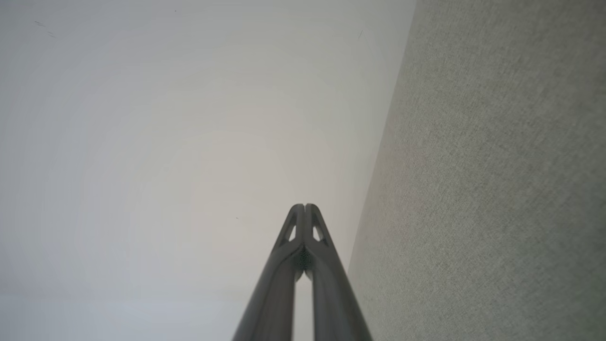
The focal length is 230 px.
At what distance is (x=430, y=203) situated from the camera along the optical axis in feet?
0.685

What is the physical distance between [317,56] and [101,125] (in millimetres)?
466

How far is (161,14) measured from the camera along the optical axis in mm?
393

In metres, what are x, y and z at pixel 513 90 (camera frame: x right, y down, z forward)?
(0.120, -0.045, 0.128)

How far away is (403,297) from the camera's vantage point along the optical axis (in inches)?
10.20

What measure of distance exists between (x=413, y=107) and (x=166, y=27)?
0.434m

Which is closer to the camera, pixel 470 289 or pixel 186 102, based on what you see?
pixel 470 289

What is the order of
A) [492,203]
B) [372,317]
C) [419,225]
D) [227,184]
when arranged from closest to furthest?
[492,203]
[419,225]
[372,317]
[227,184]

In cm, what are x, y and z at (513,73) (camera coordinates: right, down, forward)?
(12.1, -5.5, 12.8)

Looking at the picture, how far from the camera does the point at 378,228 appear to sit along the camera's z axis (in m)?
0.348

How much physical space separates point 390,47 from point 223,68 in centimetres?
34.1

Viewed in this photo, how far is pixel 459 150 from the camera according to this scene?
172 millimetres

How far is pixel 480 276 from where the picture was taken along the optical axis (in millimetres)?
150

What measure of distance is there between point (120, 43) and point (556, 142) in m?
0.573

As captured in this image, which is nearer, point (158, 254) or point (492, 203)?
point (492, 203)

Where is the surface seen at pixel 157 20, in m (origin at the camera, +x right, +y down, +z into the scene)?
(-0.255, -0.259, 0.394)

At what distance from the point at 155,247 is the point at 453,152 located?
0.726m

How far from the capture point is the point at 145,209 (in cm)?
56.7

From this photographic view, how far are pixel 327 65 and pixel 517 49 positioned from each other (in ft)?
1.281

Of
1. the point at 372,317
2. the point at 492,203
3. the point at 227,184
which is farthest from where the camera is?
the point at 227,184

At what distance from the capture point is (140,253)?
24.76 inches

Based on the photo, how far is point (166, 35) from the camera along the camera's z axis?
40.6cm

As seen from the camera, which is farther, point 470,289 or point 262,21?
point 262,21
